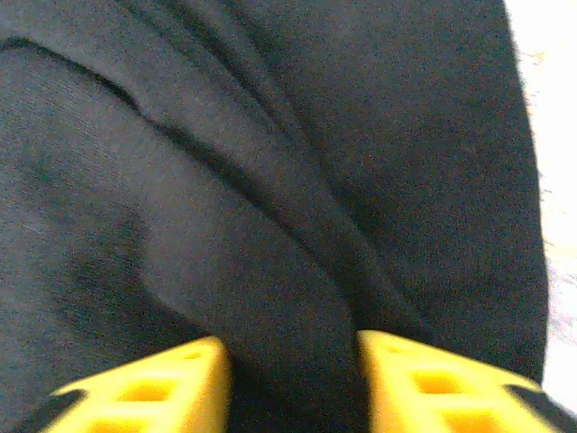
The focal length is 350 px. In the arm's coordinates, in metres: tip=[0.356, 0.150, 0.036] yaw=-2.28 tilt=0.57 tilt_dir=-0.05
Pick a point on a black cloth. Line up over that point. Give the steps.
Black cloth: pixel (270, 271)
Spot straight below the gripper: (293, 350)
Offset right in the picture ≈ 0.000 m
Offset up in the picture ≈ 0.023 m
Picture right, in the arm's axes = (cos(yaw), sin(yaw)) = (cos(-2.28), sin(-2.28)) = (-0.651, -0.759)
Picture up, in the arm's axes = (-sin(yaw), cos(yaw)) = (0.759, -0.651)
Move = offset right · picture right + offset up · picture up = 0.000 · (-0.651, -0.759) + 0.023 · (0.759, -0.651) = (0.017, -0.015) m
New position = tip + move = (0.356, 0.150) + (0.017, -0.015) = (0.373, 0.135) m
Length of the move = √(0.017² + (-0.015)²) = 0.023 m
Lined up to begin with (within 0.02 m)? 0.023 ≥ 0.02, so no
